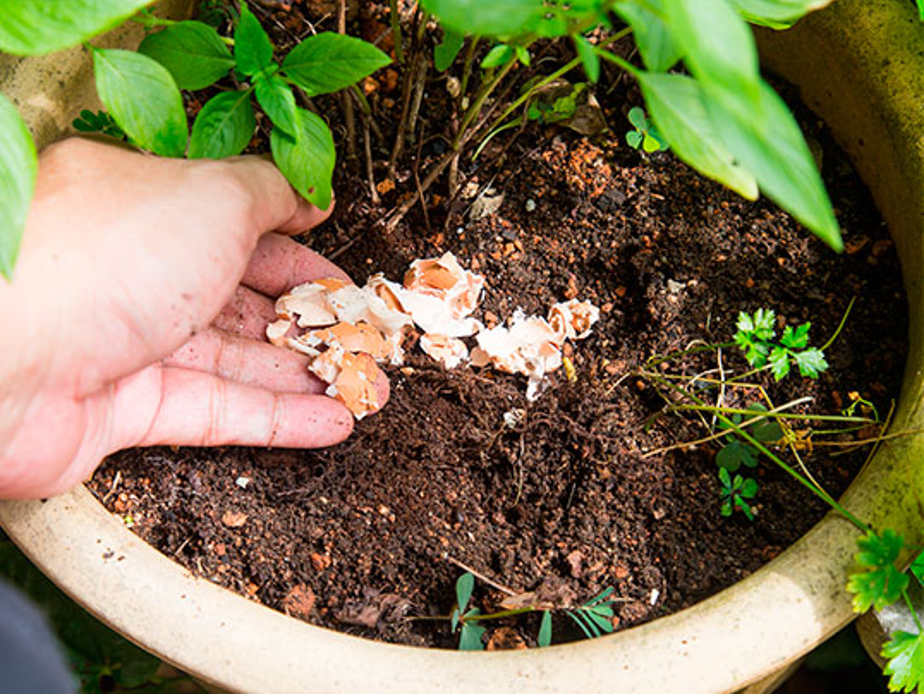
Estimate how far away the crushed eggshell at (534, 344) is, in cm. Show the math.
Opposite edges: (599, 309), (526, 398)
True size ≈ 4.1 cm
Size in pixels = √((599 - 526)² + (398 - 309)²) = 115 px
Focal length ≈ 1450 px
Depth = focal length × true size / size in pixels = 1450 × 4.1 / 115 = 51.7 cm
